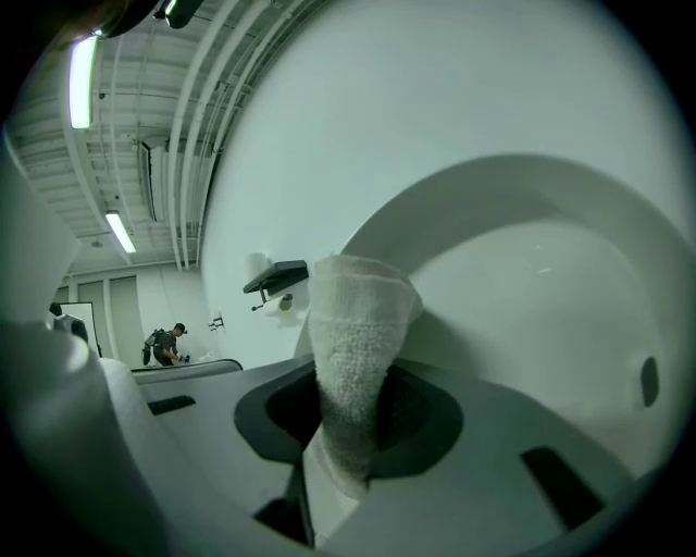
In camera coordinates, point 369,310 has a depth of 3.0 in.
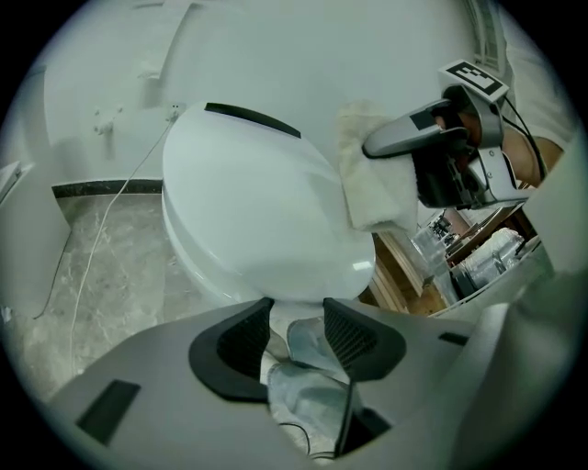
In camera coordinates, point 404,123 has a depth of 3.3 in.
